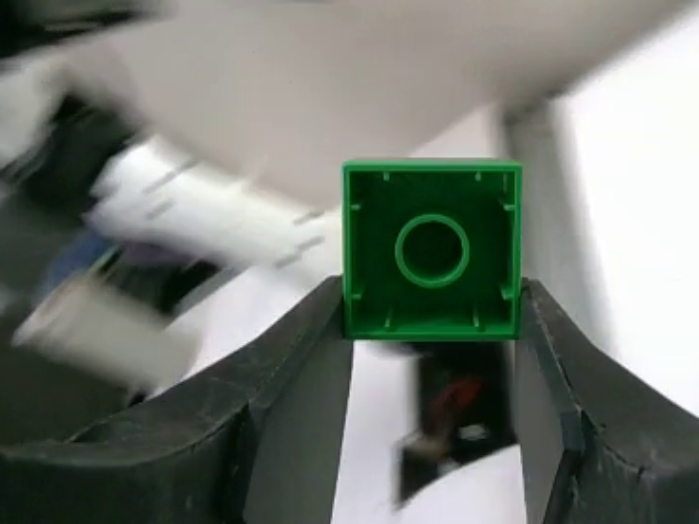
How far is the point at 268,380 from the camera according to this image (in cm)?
9.6

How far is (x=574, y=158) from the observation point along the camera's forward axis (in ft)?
2.111

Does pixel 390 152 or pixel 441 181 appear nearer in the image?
pixel 441 181

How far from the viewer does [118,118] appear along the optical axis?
60.5 cm

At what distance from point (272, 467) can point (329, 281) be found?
5.7 cm

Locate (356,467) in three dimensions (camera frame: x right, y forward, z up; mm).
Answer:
(8, 680, -181)

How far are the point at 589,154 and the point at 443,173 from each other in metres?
0.543

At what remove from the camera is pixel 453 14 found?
724 mm

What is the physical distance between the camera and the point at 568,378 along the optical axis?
91 millimetres

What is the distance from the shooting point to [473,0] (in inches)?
27.99

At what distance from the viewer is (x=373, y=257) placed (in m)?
0.137

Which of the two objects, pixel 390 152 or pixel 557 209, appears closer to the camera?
pixel 557 209

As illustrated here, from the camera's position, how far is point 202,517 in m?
0.068

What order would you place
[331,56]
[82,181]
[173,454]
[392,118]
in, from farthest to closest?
[392,118] > [331,56] > [82,181] > [173,454]

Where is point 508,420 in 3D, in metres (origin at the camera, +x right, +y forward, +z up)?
(0.121, 0.565, -0.120)

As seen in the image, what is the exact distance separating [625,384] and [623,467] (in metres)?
0.041

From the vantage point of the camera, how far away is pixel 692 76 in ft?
1.892

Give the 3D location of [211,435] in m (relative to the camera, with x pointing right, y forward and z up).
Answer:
(-0.013, 0.077, -0.017)

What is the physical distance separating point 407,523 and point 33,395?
68.82 inches

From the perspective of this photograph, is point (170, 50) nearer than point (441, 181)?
No

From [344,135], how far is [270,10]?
0.173m

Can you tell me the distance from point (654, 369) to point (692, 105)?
0.736ft

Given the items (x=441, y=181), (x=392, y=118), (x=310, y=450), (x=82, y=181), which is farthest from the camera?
(x=392, y=118)
